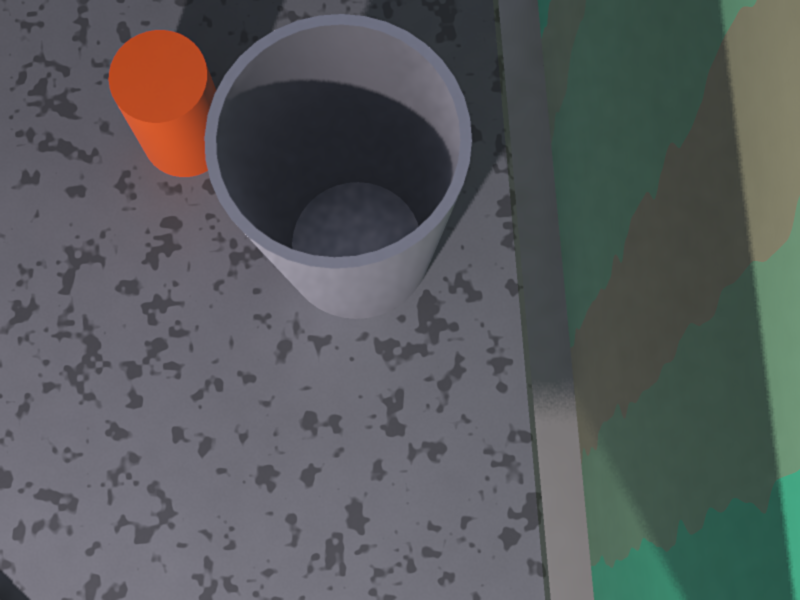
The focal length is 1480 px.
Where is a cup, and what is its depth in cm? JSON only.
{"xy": [341, 157], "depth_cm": 47.7}
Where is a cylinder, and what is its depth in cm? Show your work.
Position in the image: (165, 98)
Edges: (131, 126), (211, 80)
Apparent size = sqrt((211 - 131)^2 + (126 - 80)^2) = 92 px
Physical size ≈ 2.9 cm
Depth = focal length * physical size / apparent size = 1480 * 2.9 / 92 = 46.7 cm
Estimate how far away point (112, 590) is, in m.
0.47
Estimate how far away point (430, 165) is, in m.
0.44
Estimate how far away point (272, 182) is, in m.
0.45
